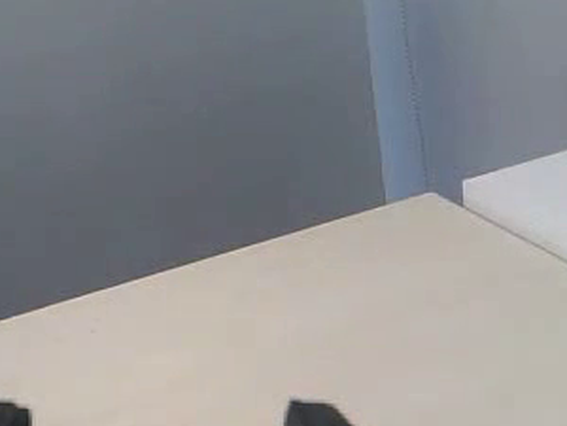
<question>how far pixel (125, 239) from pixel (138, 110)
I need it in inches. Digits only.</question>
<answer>5.3</answer>
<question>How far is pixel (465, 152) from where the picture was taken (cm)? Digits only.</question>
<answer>110.3</answer>
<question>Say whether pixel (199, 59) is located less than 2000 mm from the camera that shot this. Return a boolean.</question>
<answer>True</answer>
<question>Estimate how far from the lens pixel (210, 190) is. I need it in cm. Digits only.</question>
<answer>96.9</answer>
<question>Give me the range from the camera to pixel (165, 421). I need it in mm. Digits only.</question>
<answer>520</answer>
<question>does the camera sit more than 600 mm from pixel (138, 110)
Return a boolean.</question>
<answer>True</answer>
